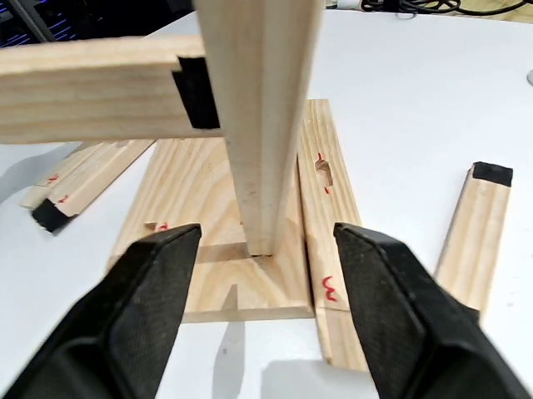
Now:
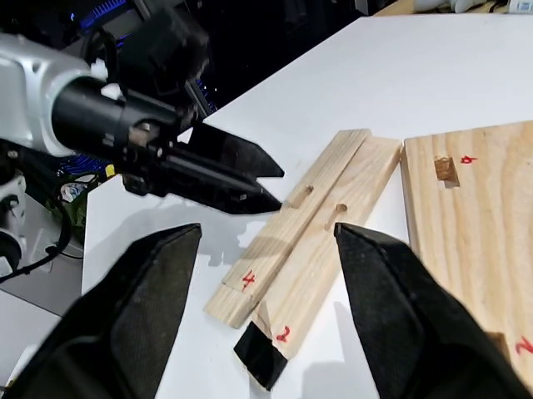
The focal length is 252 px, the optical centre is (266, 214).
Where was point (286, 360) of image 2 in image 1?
[67, 216]
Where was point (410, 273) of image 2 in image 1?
on the gripper
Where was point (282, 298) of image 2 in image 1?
[72, 182]
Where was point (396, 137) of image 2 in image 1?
hidden
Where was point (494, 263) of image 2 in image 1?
[190, 139]
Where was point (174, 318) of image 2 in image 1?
on the gripper
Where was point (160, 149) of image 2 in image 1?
out of view
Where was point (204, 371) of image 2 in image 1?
[15, 244]
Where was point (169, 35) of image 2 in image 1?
out of view
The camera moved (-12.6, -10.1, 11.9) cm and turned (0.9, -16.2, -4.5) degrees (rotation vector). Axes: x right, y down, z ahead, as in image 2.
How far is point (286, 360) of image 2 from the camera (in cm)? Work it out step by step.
Same point in image 1: (67, 216)
Lens distortion: small
Corrected for the turn = (67, 216) rotated by (-0.9, 16.2, 4.5) degrees = (164, 209)
Parallax in y = 209 - 360 = -151 px
Pixels from centre = 209 - 214 = -5 px
Depth = (focal length * move down - pixels from centre * move ahead) / parallax = (252 * (-10.1) - (-5) * 11.9) / (-151) = (-2545.2 - (-59.5)) / (-151) = -2485.7 / (-151) = 16.5 cm
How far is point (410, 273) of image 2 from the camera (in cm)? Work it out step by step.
Same point in image 1: it moves with the camera, so can't triangulate
Estimated depth: about 6.2 cm
